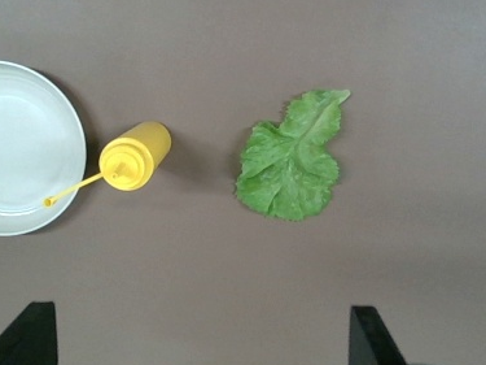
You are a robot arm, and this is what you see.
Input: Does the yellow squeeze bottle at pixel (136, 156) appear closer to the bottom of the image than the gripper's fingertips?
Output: No.
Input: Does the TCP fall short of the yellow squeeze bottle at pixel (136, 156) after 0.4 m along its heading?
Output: No.
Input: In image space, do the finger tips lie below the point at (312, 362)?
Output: No.
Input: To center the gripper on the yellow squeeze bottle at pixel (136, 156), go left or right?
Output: Left.
